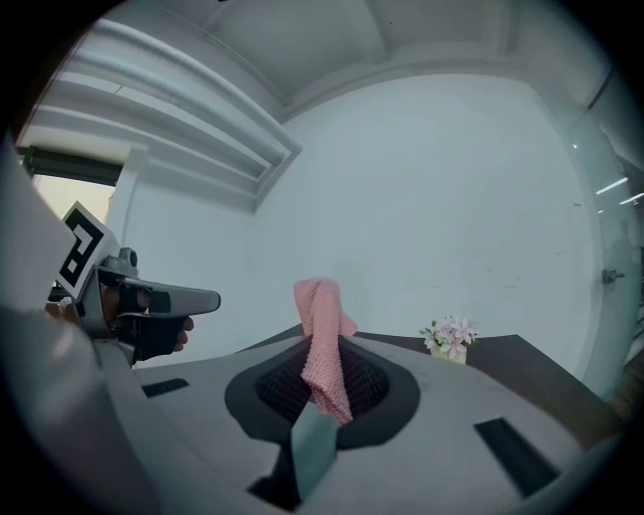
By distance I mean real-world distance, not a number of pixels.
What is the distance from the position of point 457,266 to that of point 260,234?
137.0cm

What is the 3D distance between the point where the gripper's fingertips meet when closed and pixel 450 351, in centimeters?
52.5

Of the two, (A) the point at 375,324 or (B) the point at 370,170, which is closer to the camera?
(A) the point at 375,324

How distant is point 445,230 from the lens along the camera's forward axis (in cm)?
61.8

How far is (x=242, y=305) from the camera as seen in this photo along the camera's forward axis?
1123 millimetres

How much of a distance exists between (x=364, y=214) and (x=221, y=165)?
121.6 cm

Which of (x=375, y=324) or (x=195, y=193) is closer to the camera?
(x=375, y=324)

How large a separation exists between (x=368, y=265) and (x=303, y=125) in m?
1.385

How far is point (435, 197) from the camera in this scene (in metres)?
0.645

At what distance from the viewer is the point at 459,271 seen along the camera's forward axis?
0.574m

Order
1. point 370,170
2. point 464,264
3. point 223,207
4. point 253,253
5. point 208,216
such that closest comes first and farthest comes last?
point 464,264 < point 370,170 < point 208,216 < point 223,207 < point 253,253

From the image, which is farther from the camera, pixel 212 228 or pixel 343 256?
pixel 212 228

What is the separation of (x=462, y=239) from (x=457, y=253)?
0.073 meters

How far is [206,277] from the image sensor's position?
91.8 cm

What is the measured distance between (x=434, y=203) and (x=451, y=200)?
9.1cm

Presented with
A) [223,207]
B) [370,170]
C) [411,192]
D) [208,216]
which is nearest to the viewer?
[411,192]

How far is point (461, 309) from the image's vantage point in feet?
1.803

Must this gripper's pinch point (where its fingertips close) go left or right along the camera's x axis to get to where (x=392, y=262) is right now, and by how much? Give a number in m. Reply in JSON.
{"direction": "right", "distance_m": 0.350}

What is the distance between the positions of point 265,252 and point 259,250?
0.277ft

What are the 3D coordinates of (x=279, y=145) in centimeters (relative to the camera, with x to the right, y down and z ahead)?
(-39.7, -98.5, 112.3)

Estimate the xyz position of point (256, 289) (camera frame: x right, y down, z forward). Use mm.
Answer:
(-581, 259, 1216)

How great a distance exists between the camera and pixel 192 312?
12.0 centimetres

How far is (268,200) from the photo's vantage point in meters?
1.244

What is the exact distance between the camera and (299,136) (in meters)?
1.145

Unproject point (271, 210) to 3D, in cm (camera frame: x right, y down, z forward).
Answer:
(-44.9, -40.1, 121.0)

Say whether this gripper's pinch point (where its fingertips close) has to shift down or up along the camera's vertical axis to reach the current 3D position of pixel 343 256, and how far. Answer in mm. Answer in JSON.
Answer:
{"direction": "up", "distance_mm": 62}

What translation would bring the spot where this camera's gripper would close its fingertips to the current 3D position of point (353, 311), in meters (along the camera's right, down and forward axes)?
(0.165, 0.237, 0.699)
